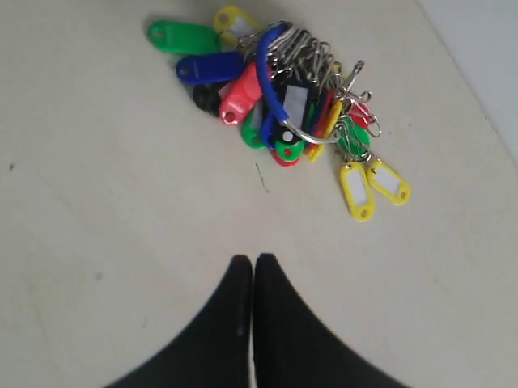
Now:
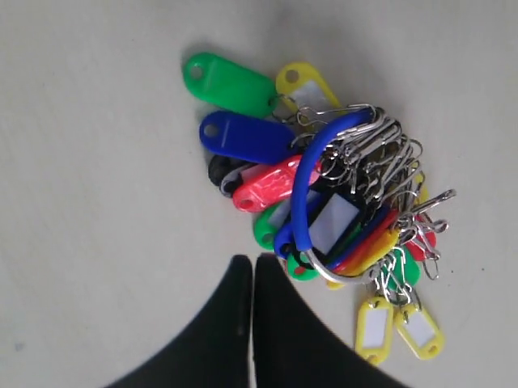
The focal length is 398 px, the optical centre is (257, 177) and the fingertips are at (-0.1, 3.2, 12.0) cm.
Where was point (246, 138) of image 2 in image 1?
[211, 67]
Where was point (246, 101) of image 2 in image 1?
[200, 45]
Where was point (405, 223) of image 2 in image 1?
[341, 94]
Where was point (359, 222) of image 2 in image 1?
[312, 102]
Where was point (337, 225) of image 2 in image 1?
[298, 106]
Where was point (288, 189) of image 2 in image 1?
[255, 93]
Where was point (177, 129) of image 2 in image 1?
[160, 79]
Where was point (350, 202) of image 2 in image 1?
[300, 86]
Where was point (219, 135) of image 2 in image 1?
[192, 72]
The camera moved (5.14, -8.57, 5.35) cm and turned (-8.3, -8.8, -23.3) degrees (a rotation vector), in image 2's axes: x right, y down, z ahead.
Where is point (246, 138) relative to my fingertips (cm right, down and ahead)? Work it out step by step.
Match in image 1: (211, 67)
Lens distortion: small
Corrected for the turn = (211, 67) rotated by (8.3, 8.8, 23.3) degrees = (332, 6)
Shift in y = 6 − 138 = -132 px
Pixels from centre = 6 − 177 = -171 px
Depth = (focal length × move down − pixels from centre × move ahead) ÷ shift = (398 × (-8.57) − (-171) × 5.35) ÷ (-132) = (-3410.86 − (-914.85)) ÷ (-132) = -2496.01 ÷ (-132) = 18.9 cm
Right of the camera = (x − centre x) × depth ÷ focal length = (246 − 257) × 18.9 ÷ 398 = -0.5 cm
Down from the camera = (y − centre y) × depth ÷ focal length = (138 − 177) × 18.9 ÷ 398 = -1.9 cm
Offset = (right, down, depth) − fingertips = (-0.5, -1.9, 18.9) − (-0.1, 3.2, 12.0) = (-0.4, -5.1, 6.9) cm
Would closing now pinch that exact spot? no
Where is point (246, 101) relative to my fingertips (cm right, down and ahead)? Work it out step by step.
Match in image 1: (200, 45)
Lens distortion: small
Corrected for the turn = (200, 45) rotated by (8.3, 8.8, 23.3) degrees = (331, -22)
Shift in y = -22 − 101 = -123 px
Pixels from centre = -22 − 177 = -199 px
Depth = (focal length × move down − pixels from centre × move ahead) ÷ shift = (398 × (-8.57) − (-199) × 5.35) ÷ (-123) = (-3410.86 − (-1064.65)) ÷ (-123) = -2346.21 ÷ (-123) = 19.1 cm
Right of the camera = (x − centre x) × depth ÷ focal length = (246 − 257) × 19.1 ÷ 398 = -0.5 cm
Down from the camera = (y − centre y) × depth ÷ focal length = (101 − 177) × 19.1 ÷ 398 = -3.6 cm
Offset = (right, down, depth) − fingertips = (-0.5, -3.6, 19.1) − (-0.1, 3.2, 12.0) = (-0.4, -6.8, 7.1) cm
Would closing now pinch that exact spot? no
